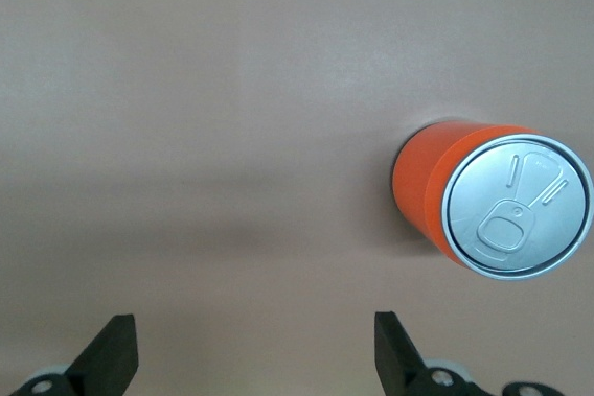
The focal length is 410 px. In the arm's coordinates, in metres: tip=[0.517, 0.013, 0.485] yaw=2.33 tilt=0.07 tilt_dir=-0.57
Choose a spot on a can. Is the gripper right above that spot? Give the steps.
Can: at (502, 196)
Where the gripper would land: (293, 168)
Gap right in the image ~ 0.233 m
Gap up in the image ~ -0.007 m
Image right, in the arm's axes = (cos(yaw), sin(yaw)) = (cos(2.33), sin(2.33)) = (-0.688, 0.725)
Image up, in the arm's axes = (-sin(yaw), cos(yaw)) = (-0.725, -0.688)
Move = gap right * image right + gap up * image up = 0.233 * (-0.688, 0.725) + (-0.007) * (-0.725, -0.688) = (-0.155, 0.174) m
New position = tip + move = (0.517, 0.013) + (-0.155, 0.174) = (0.362, 0.187) m
Length of the move = sqrt((-0.155)**2 + 0.174**2) = 0.233 m
Lined up (within 0.02 m)? 0.233 >= 0.02, so no
